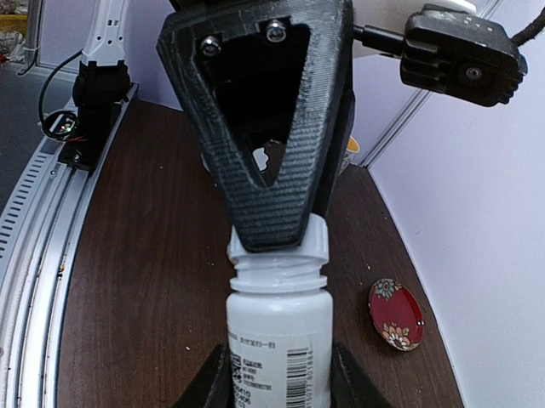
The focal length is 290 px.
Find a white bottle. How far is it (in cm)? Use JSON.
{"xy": [278, 308], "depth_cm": 7.1}
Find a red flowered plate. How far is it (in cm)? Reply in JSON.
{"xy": [394, 309], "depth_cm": 51.4}
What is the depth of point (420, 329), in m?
0.494
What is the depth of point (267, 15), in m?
0.076
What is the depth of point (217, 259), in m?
0.419
